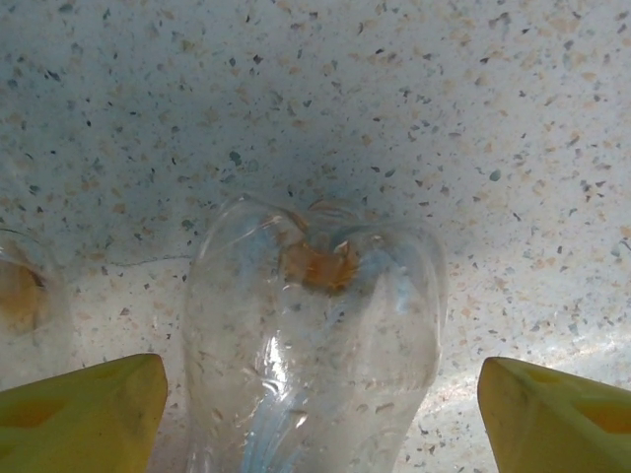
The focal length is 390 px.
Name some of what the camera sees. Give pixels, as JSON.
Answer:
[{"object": "clear plastic bottle", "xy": [315, 335]}]

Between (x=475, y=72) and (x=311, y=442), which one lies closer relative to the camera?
(x=475, y=72)

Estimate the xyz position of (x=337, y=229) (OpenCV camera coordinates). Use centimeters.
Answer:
(0.7, -0.2, 12.2)

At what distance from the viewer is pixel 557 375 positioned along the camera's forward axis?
0.08 meters

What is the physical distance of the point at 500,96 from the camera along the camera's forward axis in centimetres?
11.1

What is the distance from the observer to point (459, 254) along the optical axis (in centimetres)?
12.1

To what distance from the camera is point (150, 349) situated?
0.438 ft

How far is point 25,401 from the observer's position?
0.07m

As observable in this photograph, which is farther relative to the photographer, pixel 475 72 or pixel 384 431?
pixel 384 431

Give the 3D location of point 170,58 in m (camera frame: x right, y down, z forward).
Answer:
(-0.044, -0.053, 0.114)

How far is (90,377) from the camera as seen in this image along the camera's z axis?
76 mm

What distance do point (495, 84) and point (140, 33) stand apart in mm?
106

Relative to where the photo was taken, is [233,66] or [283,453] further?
[283,453]

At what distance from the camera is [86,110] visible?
11.9 cm

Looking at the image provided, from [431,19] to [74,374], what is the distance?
12.6 centimetres

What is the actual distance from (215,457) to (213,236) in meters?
0.08

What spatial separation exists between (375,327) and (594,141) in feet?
0.28

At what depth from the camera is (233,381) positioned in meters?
0.13
